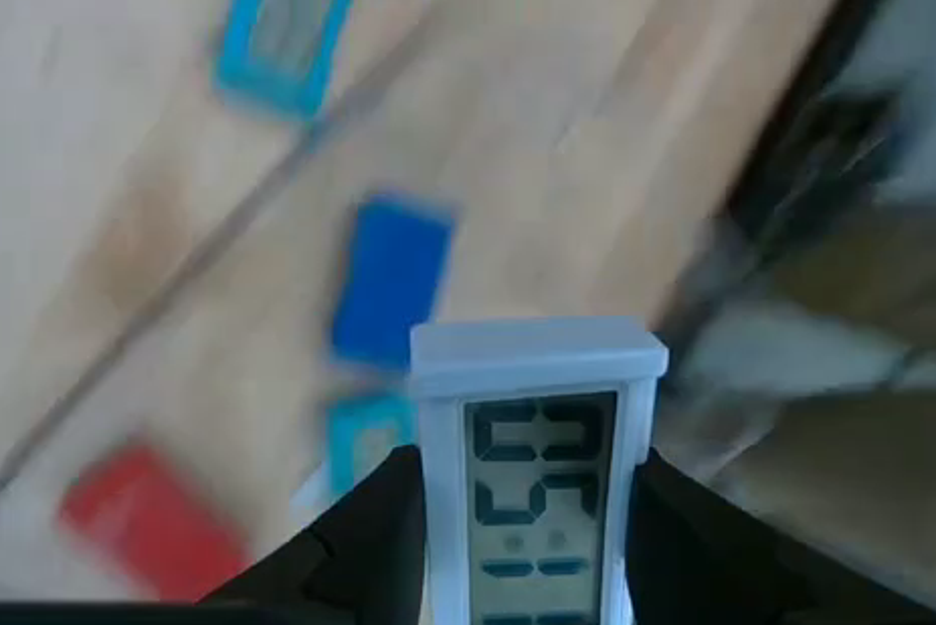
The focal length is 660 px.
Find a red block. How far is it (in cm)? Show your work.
Location: (130, 508)
Opposite edges: (120, 565), (190, 495)
Size in pixels = sqrt((190 - 120)^2 + (565 - 495)^2) = 99 px
Physical size: about 3.6 cm
Depth = focal length * physical size / size in pixels = 660 * 3.6 / 99 = 24.0 cm
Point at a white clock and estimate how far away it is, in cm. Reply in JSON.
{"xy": [534, 389], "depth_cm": 8.6}
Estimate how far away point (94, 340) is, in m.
0.223
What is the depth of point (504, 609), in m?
0.104
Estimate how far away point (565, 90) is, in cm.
28.1
